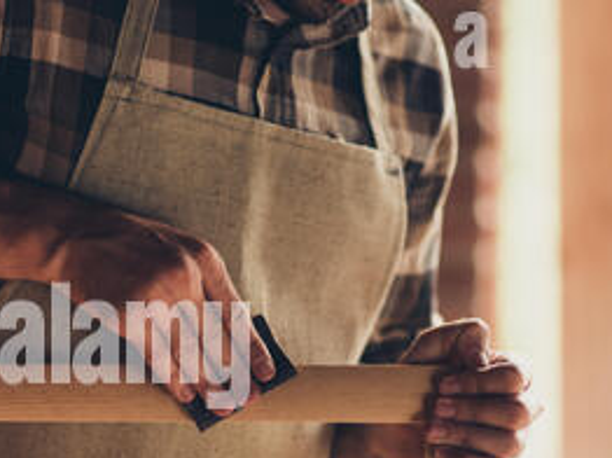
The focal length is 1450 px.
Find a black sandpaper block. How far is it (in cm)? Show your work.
Position in the image: (265, 389)
Endpoints: (197, 424), (279, 349)
Apparent size = √((279 - 197)² + (424 - 349)²) = 111 px
Physical size ≈ 7.9 cm
Distance from the camera = focal length · physical size / apparent size = 1450 · 7.9 / 111 = 103.2 cm
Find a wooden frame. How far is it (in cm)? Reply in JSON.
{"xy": [131, 403], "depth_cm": 104.9}
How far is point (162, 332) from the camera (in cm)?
103.9
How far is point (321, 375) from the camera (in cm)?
106.7
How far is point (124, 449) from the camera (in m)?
1.220
